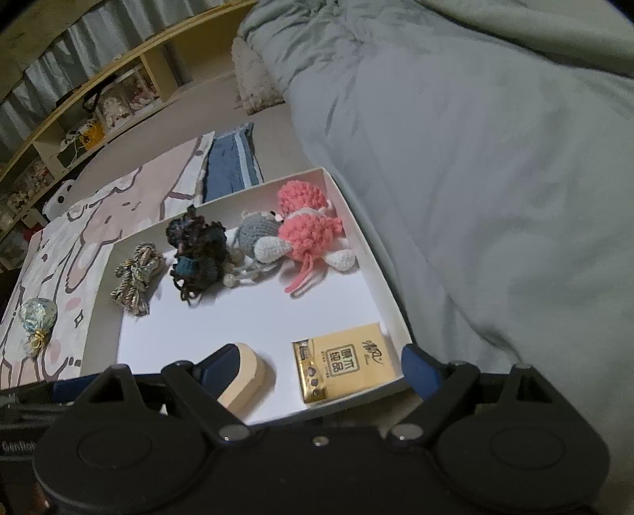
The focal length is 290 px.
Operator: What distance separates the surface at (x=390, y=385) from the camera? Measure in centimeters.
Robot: roughly 18.6 centimeters
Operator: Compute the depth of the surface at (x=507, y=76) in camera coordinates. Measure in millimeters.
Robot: roughly 190 millimeters
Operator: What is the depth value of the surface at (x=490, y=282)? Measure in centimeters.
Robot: roughly 13.6 centimeters
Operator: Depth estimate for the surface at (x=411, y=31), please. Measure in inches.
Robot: roughly 13.6 inches
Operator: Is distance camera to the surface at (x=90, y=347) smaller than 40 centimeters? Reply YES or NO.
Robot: YES
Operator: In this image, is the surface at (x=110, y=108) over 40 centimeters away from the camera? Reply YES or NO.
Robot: YES
